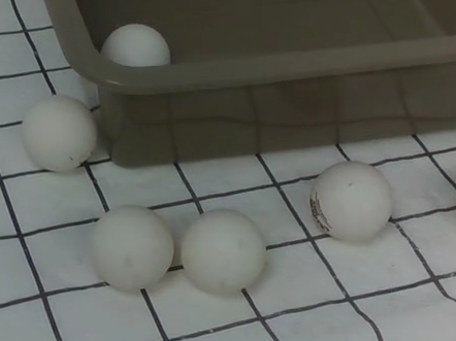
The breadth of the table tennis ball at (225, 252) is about 39mm.
